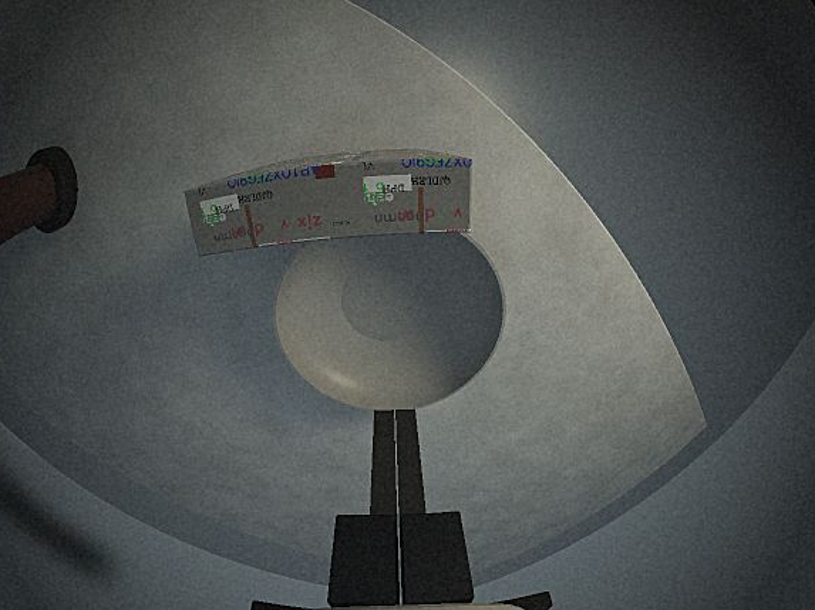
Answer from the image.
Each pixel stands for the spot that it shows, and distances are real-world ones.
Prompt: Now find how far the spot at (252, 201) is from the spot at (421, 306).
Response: approx. 20.3 cm

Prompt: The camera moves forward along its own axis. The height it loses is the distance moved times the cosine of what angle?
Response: approx. 29°

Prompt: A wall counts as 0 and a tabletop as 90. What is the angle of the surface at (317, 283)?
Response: approx. 63°

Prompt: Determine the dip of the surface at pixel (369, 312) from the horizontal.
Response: approx. 0°

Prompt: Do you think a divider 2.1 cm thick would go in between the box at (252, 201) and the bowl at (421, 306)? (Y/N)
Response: N

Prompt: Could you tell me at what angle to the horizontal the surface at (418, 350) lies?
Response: approx. 23°

